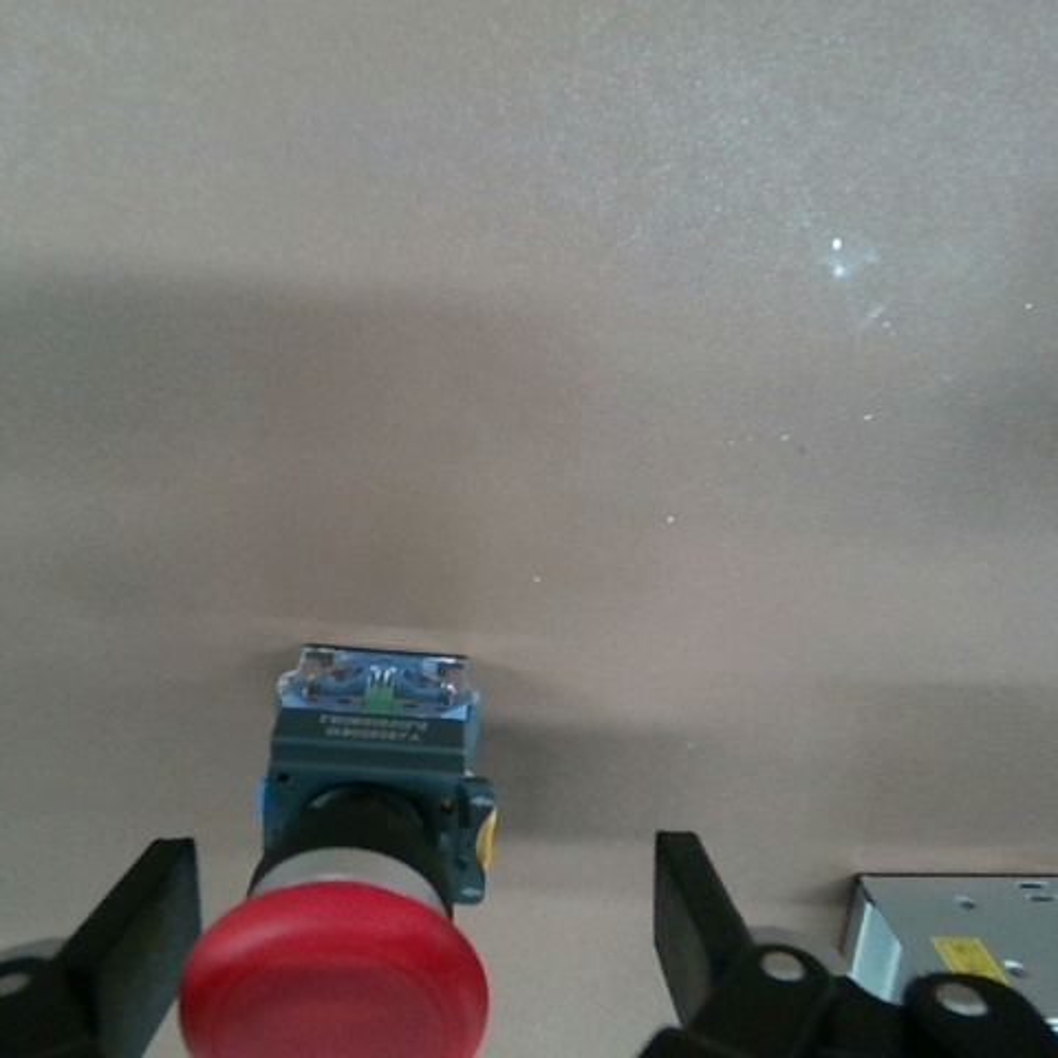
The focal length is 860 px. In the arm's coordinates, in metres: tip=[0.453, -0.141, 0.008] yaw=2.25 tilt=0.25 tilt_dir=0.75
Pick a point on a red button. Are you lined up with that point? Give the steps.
Red button: at (333, 981)
Going straight down, the gripper lands at: (432, 800)
Offset right in the image ≈ -0.008 m
Offset up in the image ≈ 0.030 m, after correcting for the viewing angle (in raw pixels, the point is below the landing spot)
Image right, in the arm's axes = (cos(yaw), sin(yaw)) = (cos(2.25), sin(2.25)) = (-0.628, 0.778)
Image up, in the arm's axes = (-sin(yaw), cos(yaw)) = (-0.778, -0.628)
Move = offset right × image right + offset up × image up = -0.008 × (-0.628, 0.778) + 0.030 × (-0.778, -0.628) = (-0.018, -0.025) m
Target = tip + move = (0.453, -0.141) + (-0.018, -0.025) = (0.435, -0.166) m
Distance to move = √((-0.018)² + (-0.025)²) = 0.031 m
Lined up (within 0.02 m)? 0.031 ≥ 0.02, so no
